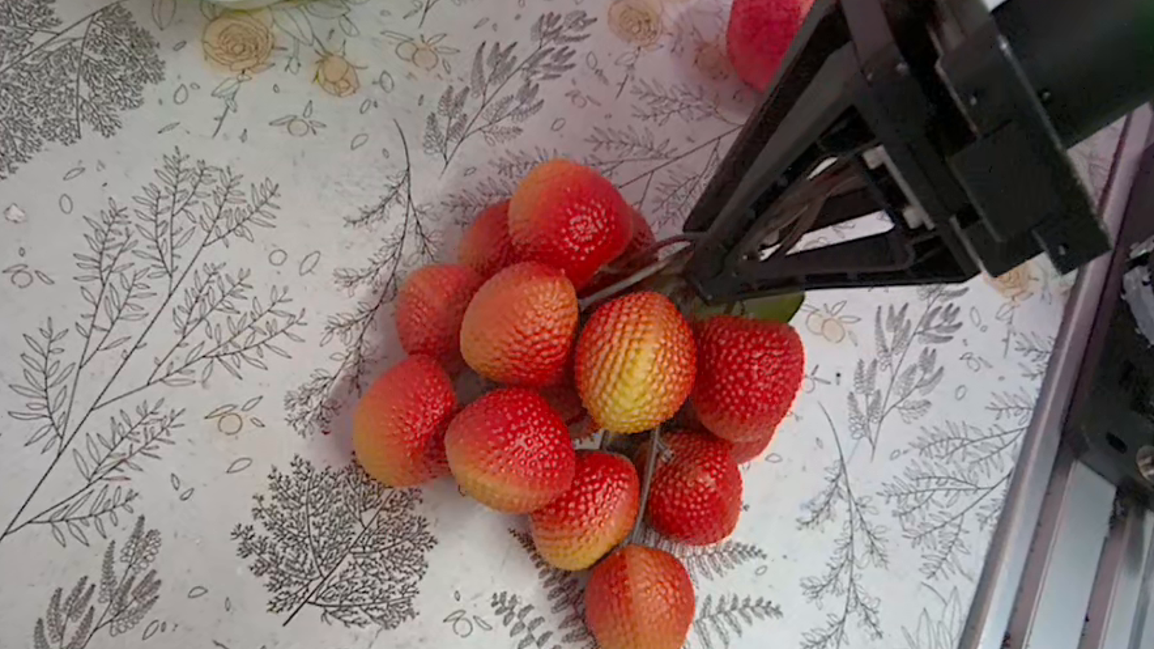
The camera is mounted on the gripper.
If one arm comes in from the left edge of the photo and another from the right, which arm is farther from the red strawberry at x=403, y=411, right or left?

right

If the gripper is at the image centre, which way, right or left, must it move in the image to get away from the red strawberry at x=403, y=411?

right

